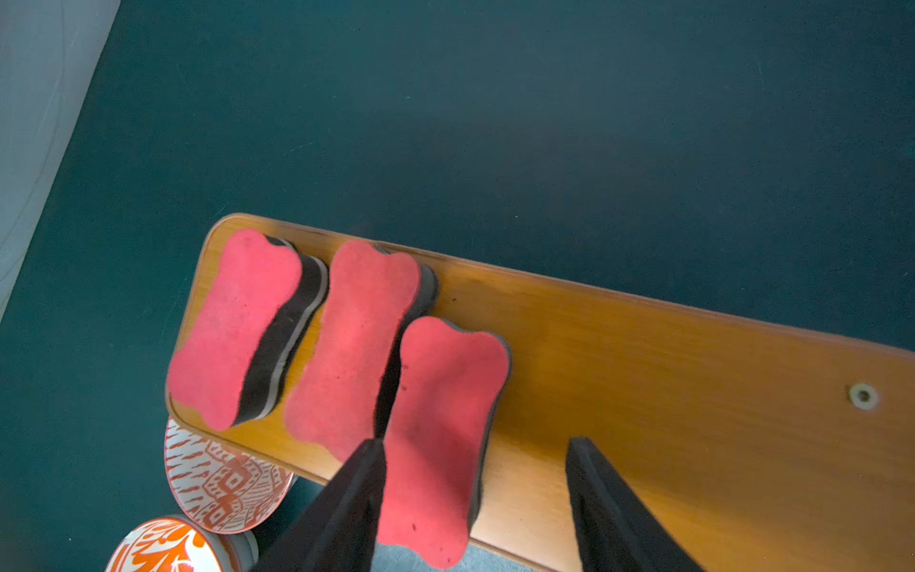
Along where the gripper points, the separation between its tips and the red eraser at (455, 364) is 2 centimeters.
